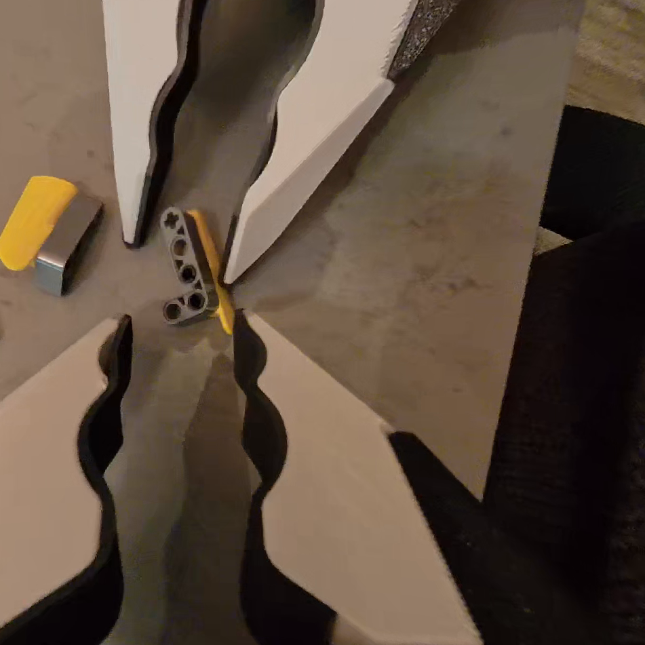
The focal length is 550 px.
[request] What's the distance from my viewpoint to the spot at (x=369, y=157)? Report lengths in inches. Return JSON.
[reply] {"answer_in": 8.2}
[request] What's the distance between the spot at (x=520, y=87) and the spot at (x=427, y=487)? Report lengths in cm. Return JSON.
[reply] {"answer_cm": 20.5}
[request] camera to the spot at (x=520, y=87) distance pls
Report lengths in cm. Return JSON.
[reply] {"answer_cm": 24.9}
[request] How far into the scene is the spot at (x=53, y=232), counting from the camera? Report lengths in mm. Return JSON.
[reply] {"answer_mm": 143}
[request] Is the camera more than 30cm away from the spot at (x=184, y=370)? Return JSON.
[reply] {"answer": false}
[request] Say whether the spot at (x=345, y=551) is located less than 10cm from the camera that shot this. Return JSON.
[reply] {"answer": true}
